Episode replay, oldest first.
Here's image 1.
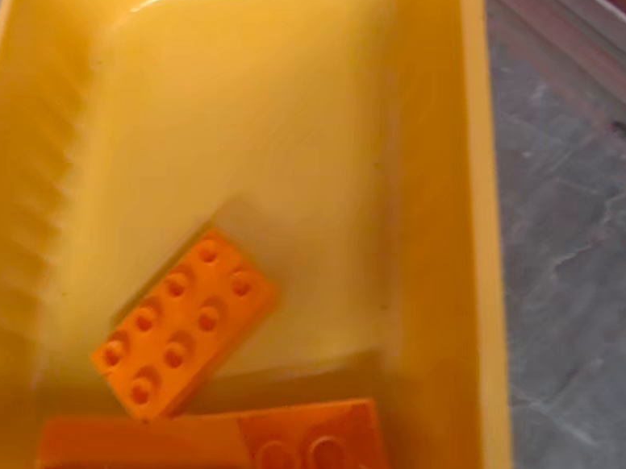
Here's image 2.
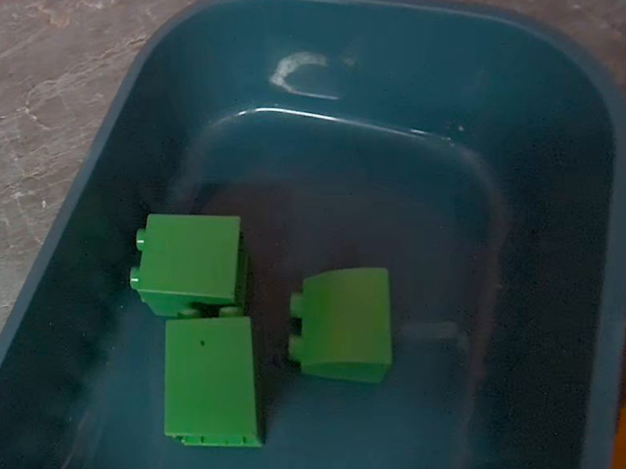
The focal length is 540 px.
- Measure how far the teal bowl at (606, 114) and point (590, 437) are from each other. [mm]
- 89 mm
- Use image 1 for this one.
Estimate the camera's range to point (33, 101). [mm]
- 198 mm
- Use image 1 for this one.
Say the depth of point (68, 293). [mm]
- 210 mm
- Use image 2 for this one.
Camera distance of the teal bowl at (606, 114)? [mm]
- 198 mm
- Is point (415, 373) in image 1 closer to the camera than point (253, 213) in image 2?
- Yes
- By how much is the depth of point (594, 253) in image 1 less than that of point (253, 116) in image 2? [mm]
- 47 mm
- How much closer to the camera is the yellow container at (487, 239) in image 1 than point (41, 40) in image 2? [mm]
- 148 mm
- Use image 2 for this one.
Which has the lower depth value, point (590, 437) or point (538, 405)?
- Point (590, 437)
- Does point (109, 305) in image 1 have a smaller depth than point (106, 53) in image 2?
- Yes
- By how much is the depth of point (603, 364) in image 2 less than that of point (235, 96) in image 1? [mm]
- 70 mm
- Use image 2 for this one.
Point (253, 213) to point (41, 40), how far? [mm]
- 176 mm
